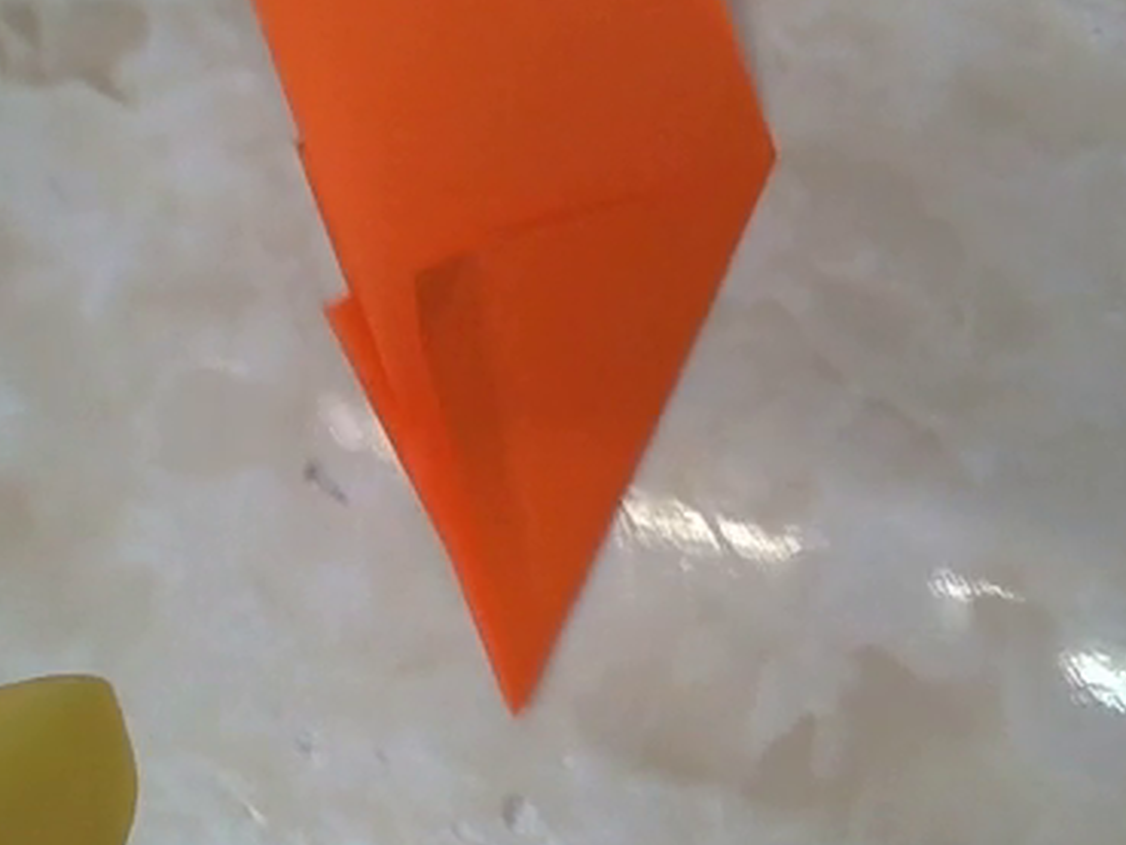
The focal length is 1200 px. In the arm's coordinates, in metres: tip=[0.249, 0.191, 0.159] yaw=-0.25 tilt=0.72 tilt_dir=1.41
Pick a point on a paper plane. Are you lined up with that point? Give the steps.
Paper plane: at (511, 147)
Where the gripper would land, going straight down: (772, 654)
Gap right in the image: about -0.050 m
Gap up in the image: about 0.098 m
Image right, in the arm's axes = (cos(yaw), sin(yaw)) = (cos(-0.25), sin(-0.25)) = (0.969, -0.247)
Image up, in the arm's axes = (-sin(yaw), cos(yaw)) = (0.247, 0.969)
Move = gap right * image right + gap up * image up = -0.050 * (0.969, -0.247) + 0.098 * (0.247, 0.969) = (-0.024, 0.107) m
New position = tip + move = (0.249, 0.191) + (-0.024, 0.107) = (0.225, 0.298) m
Length of the move = sqrt((-0.024)^2 + 0.107^2) = 0.110 m
Lined up (within 0.02 m)? 0.110 >= 0.02, so no
